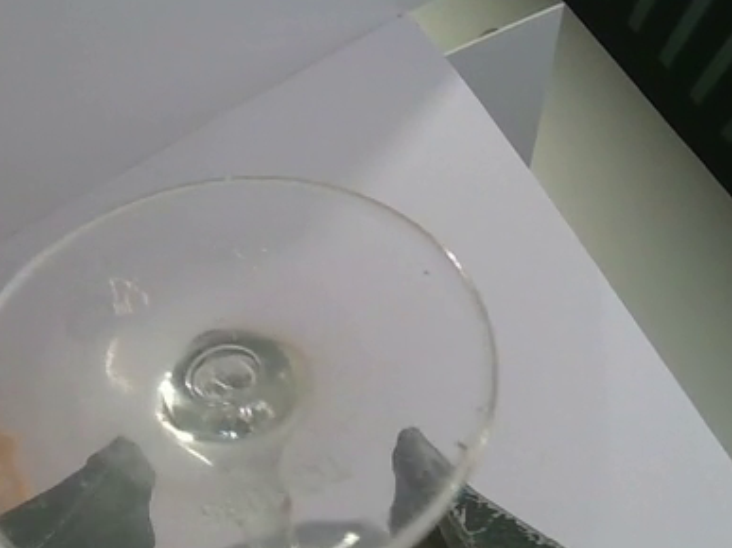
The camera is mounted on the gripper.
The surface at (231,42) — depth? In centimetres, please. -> Roughly 78.6 centimetres.
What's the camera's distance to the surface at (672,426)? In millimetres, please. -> It's about 777 millimetres away.
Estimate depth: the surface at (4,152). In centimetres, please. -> Close to 73.1 centimetres.
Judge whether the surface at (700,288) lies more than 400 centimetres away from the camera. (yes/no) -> no
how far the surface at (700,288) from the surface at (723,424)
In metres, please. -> It's about 0.392 metres.
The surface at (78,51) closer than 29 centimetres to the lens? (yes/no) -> no
